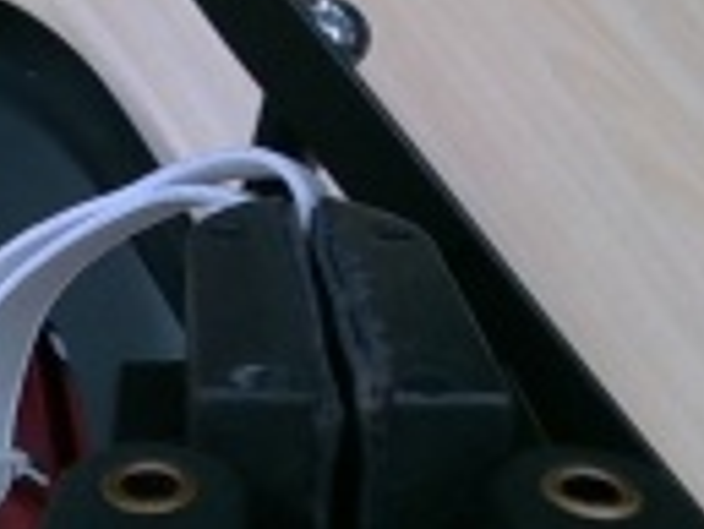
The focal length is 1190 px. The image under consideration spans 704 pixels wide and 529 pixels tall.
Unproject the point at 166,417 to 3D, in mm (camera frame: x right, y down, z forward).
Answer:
(-14, 11, 88)

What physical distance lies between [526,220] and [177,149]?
0.104 m

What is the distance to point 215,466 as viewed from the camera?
2.88 inches

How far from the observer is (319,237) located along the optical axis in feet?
0.348

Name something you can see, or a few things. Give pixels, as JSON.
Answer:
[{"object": "cloth", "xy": [46, 444]}]

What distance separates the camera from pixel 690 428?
0.342m

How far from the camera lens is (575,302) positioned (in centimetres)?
34.9

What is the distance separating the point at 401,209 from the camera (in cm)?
12.5

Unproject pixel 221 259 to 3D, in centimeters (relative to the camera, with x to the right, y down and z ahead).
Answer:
(-1.1, 0.0, 9.5)

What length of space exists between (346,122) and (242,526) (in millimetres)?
65

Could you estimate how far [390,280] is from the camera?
0.092 m

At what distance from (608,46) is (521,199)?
0.066 m

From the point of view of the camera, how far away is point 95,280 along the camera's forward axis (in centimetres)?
31.9

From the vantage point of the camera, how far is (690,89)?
389mm

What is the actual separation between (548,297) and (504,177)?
38mm
